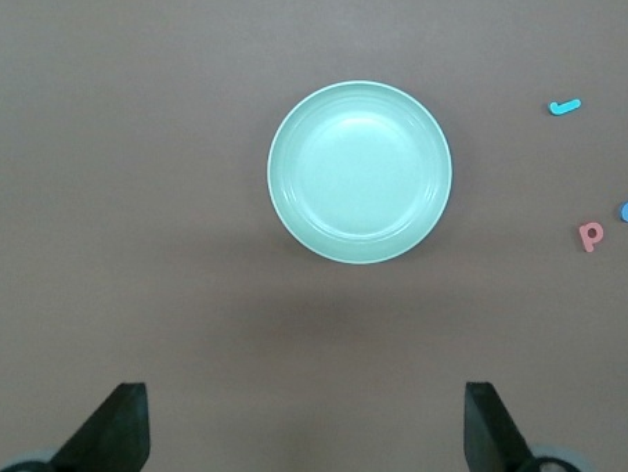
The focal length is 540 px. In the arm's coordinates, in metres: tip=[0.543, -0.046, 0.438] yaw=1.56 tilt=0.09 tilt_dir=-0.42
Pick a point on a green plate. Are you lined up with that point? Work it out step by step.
Green plate: pixel (360, 158)
Spot straight below the gripper: (346, 180)
Gap right in the image ≈ 0.016 m
Gap up in the image ≈ 0.024 m
Image right, in the arm's axes = (cos(yaw), sin(yaw)) = (cos(1.56), sin(1.56)) = (0.011, 1.000)
Image up, in the arm's axes = (-sin(yaw), cos(yaw)) = (-1.000, 0.011)
Move = gap right × image right + gap up × image up = 0.016 × (0.011, 1.000) + 0.024 × (-1.000, 0.011) = (-0.024, 0.016) m
New position = tip + move = (0.543, -0.046) + (-0.024, 0.016) = (0.519, -0.030) m
Distance to move = √((-0.024)² + 0.016²) = 0.029 m
Lined up (within 0.02 m)? 0.029 ≥ 0.02, so no
